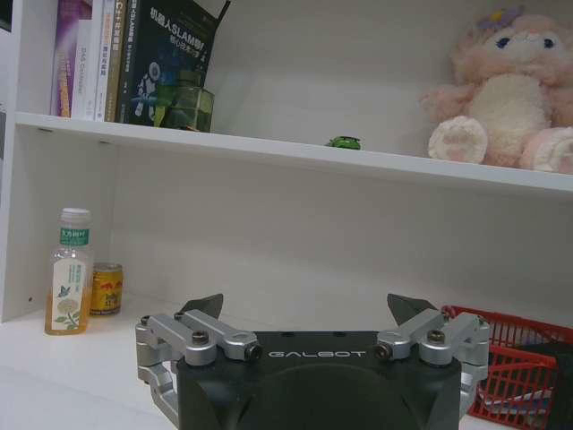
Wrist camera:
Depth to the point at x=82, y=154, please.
68.5 cm
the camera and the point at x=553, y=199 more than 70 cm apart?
no
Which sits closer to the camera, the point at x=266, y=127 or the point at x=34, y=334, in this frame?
the point at x=34, y=334
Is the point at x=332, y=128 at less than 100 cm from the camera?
yes
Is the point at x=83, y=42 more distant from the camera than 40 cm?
yes
